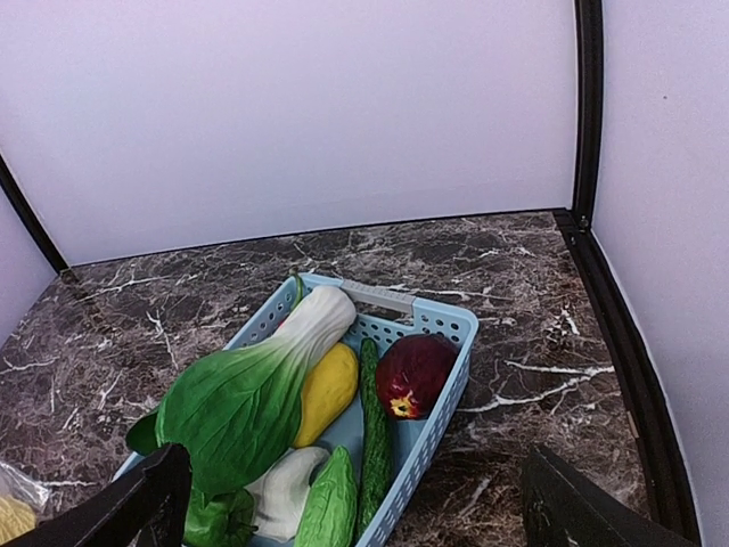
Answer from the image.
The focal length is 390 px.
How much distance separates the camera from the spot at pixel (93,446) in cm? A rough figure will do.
39
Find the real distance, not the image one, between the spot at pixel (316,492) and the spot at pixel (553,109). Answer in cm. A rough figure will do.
55
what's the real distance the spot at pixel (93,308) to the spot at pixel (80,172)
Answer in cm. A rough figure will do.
29
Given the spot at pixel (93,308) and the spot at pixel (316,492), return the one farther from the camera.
spot at pixel (93,308)
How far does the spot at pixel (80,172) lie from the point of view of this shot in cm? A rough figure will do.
66
